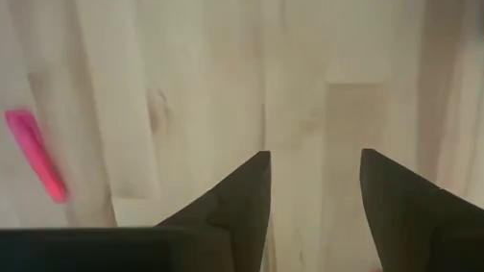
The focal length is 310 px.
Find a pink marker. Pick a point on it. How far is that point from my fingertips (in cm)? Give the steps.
Where the fingertips would meet: pixel (317, 163), depth ≈ 10.9 cm
Pink marker: pixel (20, 118), depth ≈ 24.9 cm
Forward = object depth - fingertip depth = 24.9 - 10.9 = 14.0 cm
Right of the fingertips ≈ -22.7 cm
Down from the fingertips ≈ -1.2 cm
Total distance = √(forward² + right² + down²) = √(14.0² + (-22.7)² + (-1.2)²) = 26.7 cm
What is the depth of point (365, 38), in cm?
22.1
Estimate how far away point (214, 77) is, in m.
0.235
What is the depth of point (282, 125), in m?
0.245
